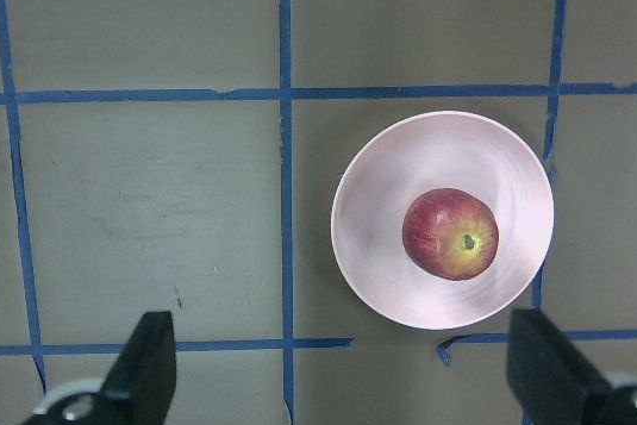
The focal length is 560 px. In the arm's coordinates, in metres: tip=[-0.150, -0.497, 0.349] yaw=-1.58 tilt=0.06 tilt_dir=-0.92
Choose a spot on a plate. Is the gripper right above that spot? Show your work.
Plate: at (373, 250)
Spot straight below the gripper: (303, 167)
Offset right in the picture ≈ 0.063 m
Offset up in the picture ≈ -0.077 m
Picture right, in the arm's axes = (cos(yaw), sin(yaw)) = (cos(-1.58), sin(-1.58)) = (-0.009, -1.000)
Picture up, in the arm's axes = (-sin(yaw), cos(yaw)) = (1.000, -0.009)
Move = offset right * picture right + offset up * picture up = 0.063 * (-0.009, -1.000) + (-0.077) * (1.000, -0.009) = (-0.078, -0.062) m
Target = tip + move = (-0.150, -0.497) + (-0.078, -0.062) = (-0.228, -0.559) m
Distance to move = sqrt((-0.078)^2 + (-0.062)^2) = 0.100 m
Lined up (within 0.02 m)? 0.100 >= 0.02, so no
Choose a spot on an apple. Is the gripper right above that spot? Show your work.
Apple: at (453, 235)
Spot straight below the gripper: (303, 167)
Offset right in the picture ≈ 0.114 m
Offset up in the picture ≈ -0.047 m
Picture right, in the arm's axes = (cos(yaw), sin(yaw)) = (cos(-1.58), sin(-1.58)) = (-0.009, -1.000)
Picture up, in the arm's axes = (-sin(yaw), cos(yaw)) = (1.000, -0.009)
Move = offset right * picture right + offset up * picture up = 0.114 * (-0.009, -1.000) + (-0.047) * (1.000, -0.009) = (-0.048, -0.114) m
Target = tip + move = (-0.150, -0.497) + (-0.048, -0.114) = (-0.198, -0.611) m
Distance to move = sqrt((-0.048)^2 + (-0.114)^2) = 0.124 m
Lined up (within 0.02 m)? 0.124 >= 0.02, so no
